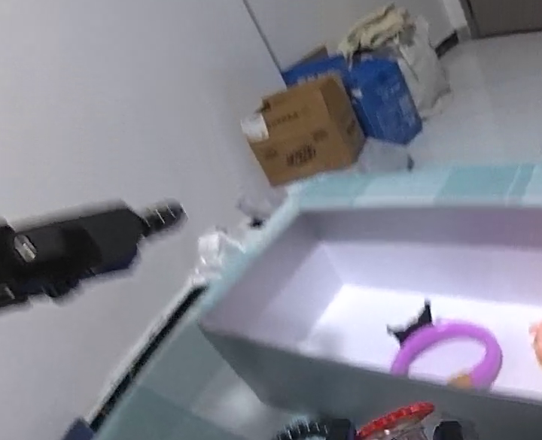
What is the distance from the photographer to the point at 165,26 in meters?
1.18

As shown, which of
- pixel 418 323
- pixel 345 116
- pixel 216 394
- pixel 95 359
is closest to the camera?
pixel 418 323

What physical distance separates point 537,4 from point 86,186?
222.7cm

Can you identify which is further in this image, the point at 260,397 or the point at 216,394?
the point at 216,394

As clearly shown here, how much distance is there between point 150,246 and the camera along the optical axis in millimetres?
1167

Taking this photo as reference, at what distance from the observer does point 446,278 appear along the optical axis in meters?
0.23

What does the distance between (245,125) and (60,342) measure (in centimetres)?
72.3

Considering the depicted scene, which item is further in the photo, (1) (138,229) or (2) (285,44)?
(2) (285,44)

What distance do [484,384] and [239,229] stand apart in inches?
43.76

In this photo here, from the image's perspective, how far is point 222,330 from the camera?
21.3 cm

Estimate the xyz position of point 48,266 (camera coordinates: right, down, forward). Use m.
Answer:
(-0.069, 0.010, 0.130)

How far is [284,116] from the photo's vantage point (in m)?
1.21

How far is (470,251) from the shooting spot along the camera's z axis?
0.21 metres

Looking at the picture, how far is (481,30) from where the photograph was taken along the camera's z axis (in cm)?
225.8

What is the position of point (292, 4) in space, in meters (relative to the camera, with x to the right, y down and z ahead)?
(0.030, -0.749, 1.497)

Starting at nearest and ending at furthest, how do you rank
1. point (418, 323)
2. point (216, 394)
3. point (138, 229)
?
point (138, 229) → point (418, 323) → point (216, 394)

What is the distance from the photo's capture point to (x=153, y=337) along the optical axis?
114.2 centimetres

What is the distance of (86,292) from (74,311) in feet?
0.18

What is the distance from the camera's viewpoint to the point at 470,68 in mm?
1890

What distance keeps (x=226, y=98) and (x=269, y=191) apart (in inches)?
12.05

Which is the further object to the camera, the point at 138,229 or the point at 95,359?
the point at 95,359

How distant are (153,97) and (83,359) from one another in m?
0.66

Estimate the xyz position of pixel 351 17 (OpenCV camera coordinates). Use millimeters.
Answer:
(266, -814, 1713)
